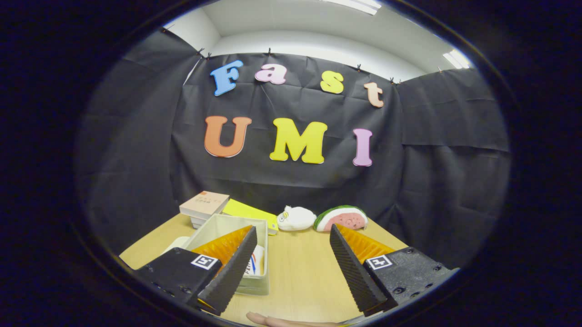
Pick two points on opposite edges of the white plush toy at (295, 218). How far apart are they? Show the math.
True size ≈ 18.4 cm
Endpoints: (276, 218), (316, 218)
Size in pixels = 316 - 276 = 40 px
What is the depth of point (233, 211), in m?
0.552
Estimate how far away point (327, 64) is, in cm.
86.0
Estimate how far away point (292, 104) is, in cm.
86.4
